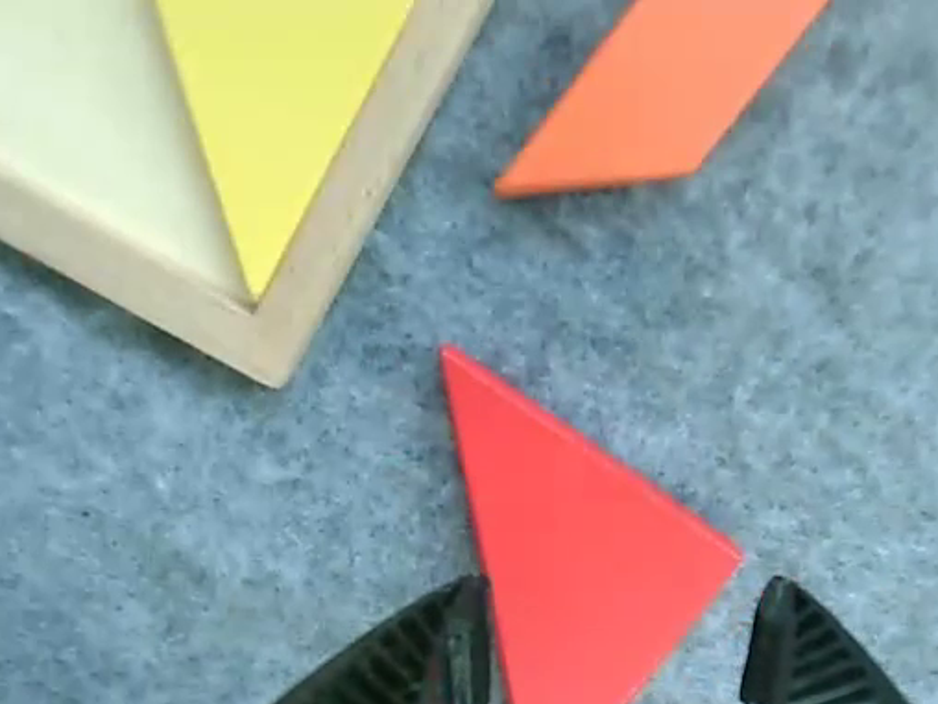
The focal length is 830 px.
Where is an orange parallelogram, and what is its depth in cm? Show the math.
Location: (665, 84)
Edge pixels: (599, 47), (718, 141)
Span in pixels = sqrt((718 - 599)**2 + (141 - 47)**2) = 152 px
Physical span ~ 2.5 cm
Depth = focal length * physical span / span in pixels = 830 * 2.5 / 152 = 13.7 cm
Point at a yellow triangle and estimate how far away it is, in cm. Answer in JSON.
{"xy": [274, 91], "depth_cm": 13.5}
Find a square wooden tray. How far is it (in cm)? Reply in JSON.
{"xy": [336, 206], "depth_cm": 14.0}
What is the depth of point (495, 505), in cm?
15.0
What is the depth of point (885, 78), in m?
0.15
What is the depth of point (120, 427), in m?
0.15
